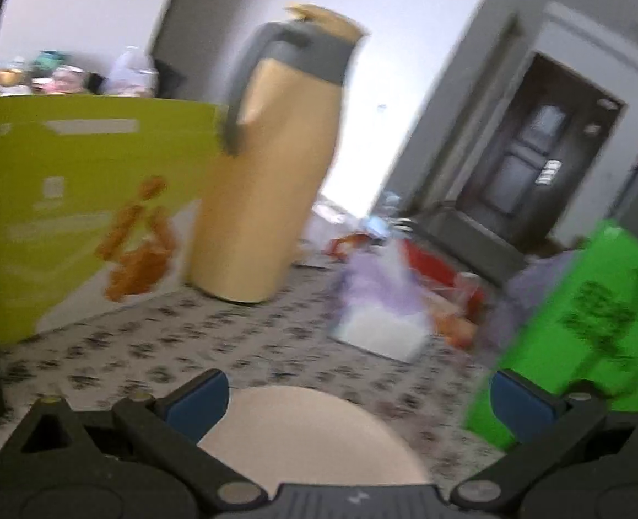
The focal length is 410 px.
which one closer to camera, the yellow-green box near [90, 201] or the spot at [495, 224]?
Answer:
the yellow-green box near [90, 201]
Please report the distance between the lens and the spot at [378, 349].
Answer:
~0.50 metres
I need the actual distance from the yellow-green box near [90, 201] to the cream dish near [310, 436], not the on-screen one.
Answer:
~0.28 metres
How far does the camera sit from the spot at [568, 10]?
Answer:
~3.37 metres
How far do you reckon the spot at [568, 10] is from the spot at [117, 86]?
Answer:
~4.53 metres
